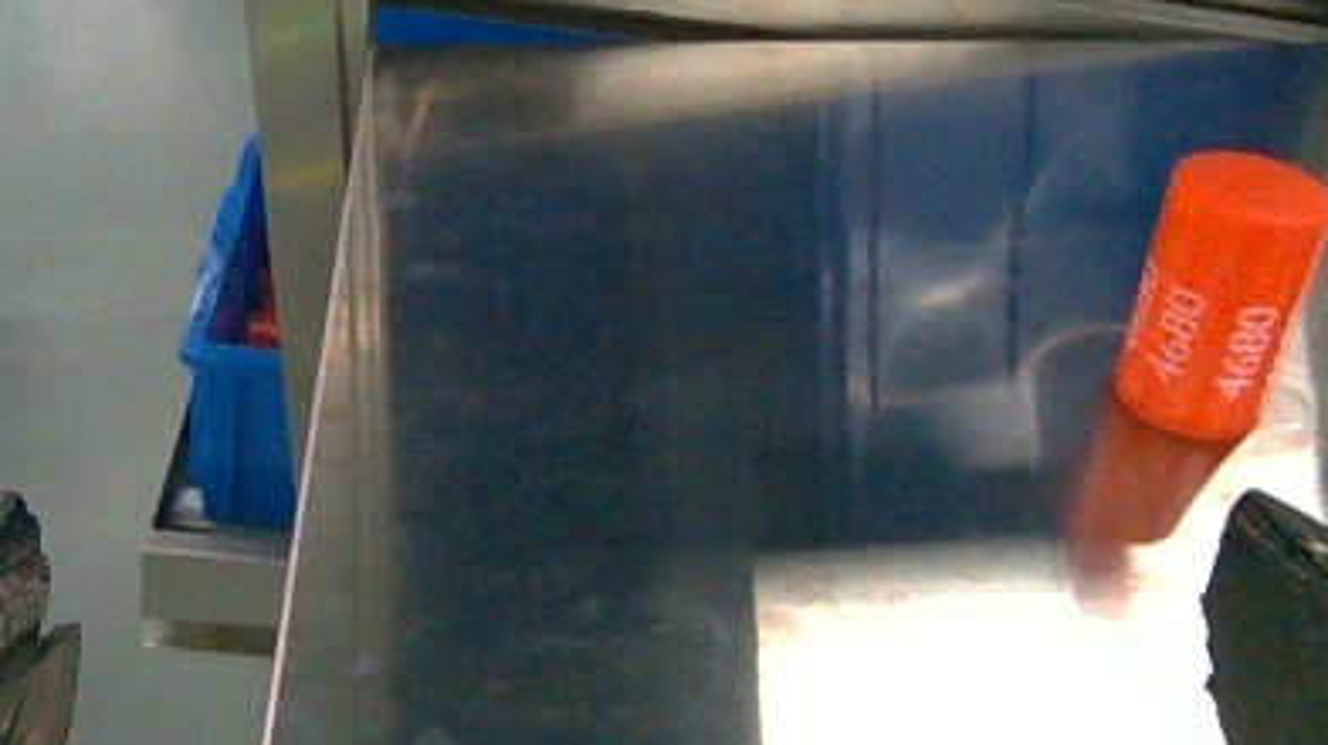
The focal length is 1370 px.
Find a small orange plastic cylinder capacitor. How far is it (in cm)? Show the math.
Location: (1245, 228)
Endpoints: (1165, 429), (1267, 160)
Apparent span = sqrt((1267 - 1165)^2 + (429 - 160)^2) = 288 px
Actual span: about 9.3 cm
Depth = focal length * actual span / apparent span = 1370 * 9.3 / 288 = 44.2 cm
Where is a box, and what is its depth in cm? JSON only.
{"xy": [235, 408], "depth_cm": 98.9}
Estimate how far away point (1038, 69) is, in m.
0.723
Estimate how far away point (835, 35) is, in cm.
76.9
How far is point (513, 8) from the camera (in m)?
0.757
